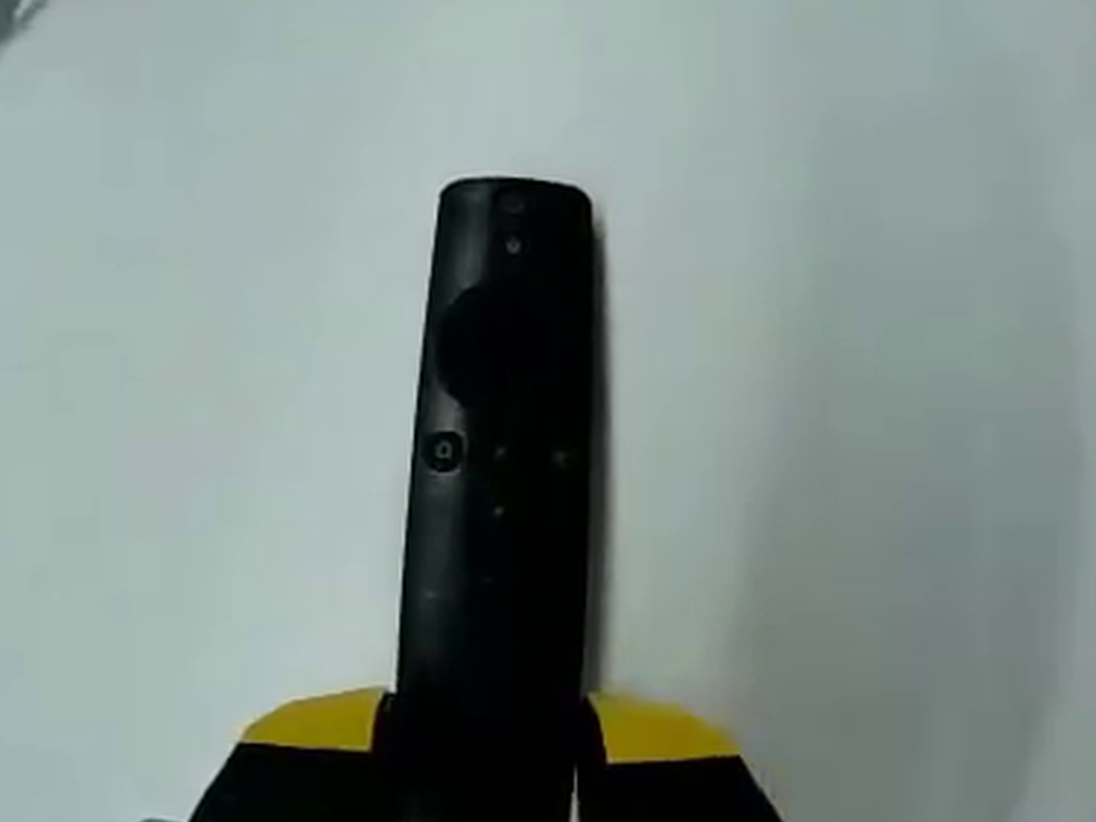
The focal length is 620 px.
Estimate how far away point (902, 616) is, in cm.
11.8
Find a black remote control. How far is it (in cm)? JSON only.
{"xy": [482, 724], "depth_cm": 10.2}
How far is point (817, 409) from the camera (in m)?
0.135
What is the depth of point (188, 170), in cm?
19.1
